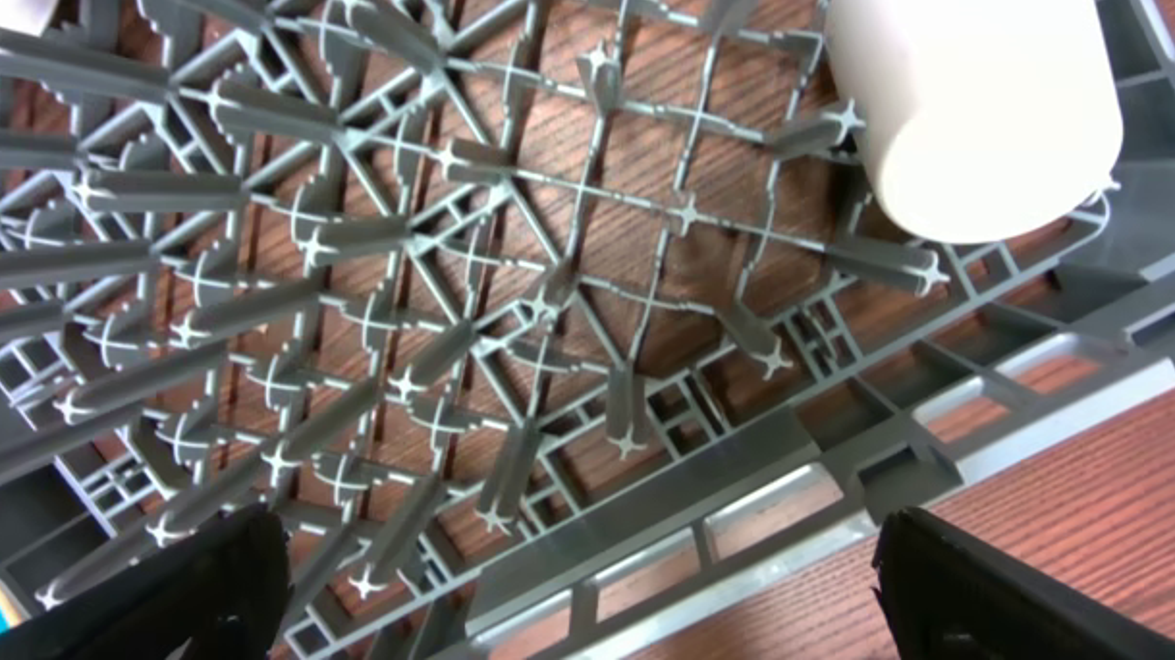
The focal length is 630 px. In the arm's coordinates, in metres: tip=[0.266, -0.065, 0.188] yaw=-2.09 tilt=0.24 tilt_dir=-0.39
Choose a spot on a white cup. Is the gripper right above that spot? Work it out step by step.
White cup: at (967, 53)
Where the gripper would land: (598, 311)
Gap right in the picture ≈ 0.096 m
Gap up in the picture ≈ 0.087 m
Picture right, in the arm's axes = (cos(yaw), sin(yaw)) = (cos(-2.09), sin(-2.09)) = (-0.496, -0.868)
Picture up, in the arm's axes = (-sin(yaw), cos(yaw)) = (0.868, -0.496)
Move = gap right × picture right + gap up × picture up = 0.096 × (-0.496, -0.868) + 0.087 × (0.868, -0.496) = (0.028, -0.126) m
Target = tip + move = (0.266, -0.065) + (0.028, -0.126) = (0.294, -0.191) m
Distance to move = √(0.028² + (-0.126)²) = 0.129 m
Lined up (within 0.02 m)? 0.129 ≥ 0.02, so no
